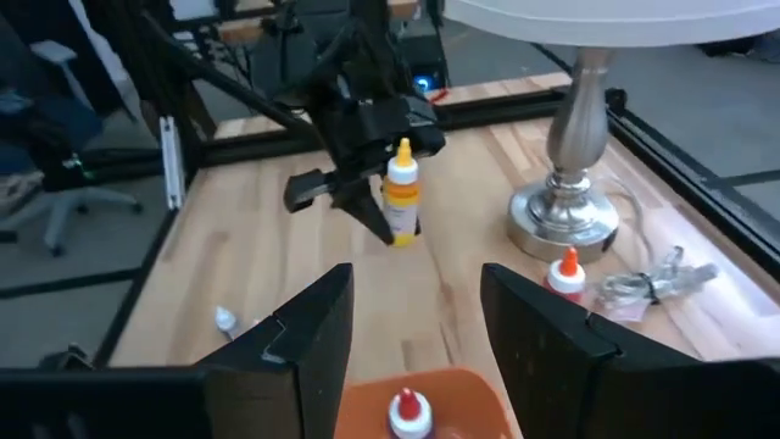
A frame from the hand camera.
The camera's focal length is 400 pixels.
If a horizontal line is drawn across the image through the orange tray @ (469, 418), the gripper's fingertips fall above it.
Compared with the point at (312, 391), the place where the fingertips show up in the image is higher.
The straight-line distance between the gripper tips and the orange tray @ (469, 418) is 25.6 centimetres.
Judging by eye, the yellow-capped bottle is 36.6 centimetres from the camera.
